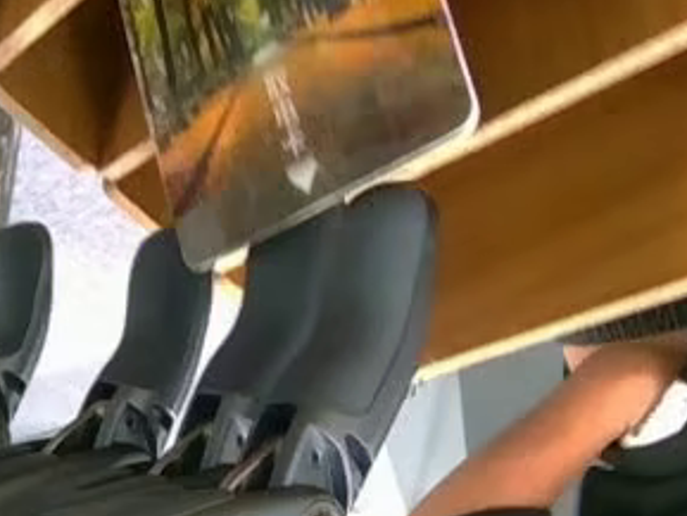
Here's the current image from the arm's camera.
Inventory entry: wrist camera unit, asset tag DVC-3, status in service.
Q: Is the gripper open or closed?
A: Can't tell from this view
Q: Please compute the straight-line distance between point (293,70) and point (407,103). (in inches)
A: Best guess: 0.7 inches.
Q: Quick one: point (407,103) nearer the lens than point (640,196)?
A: Yes.
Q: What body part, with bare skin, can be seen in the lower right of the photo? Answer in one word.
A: Arm
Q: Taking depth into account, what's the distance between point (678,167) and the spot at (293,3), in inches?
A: Looks like 2.4 inches.
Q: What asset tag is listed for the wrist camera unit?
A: The asset tag listed for the wrist camera unit is DVC-3.
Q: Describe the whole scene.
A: A flat item with rounded corners and a picture of an autumn woodland path rests over the edge of wooden furniture. Dark, curved gripper-like parts reach in from the lower left, with a pale surface behind them. A person's bare arm is visible at the lower right.
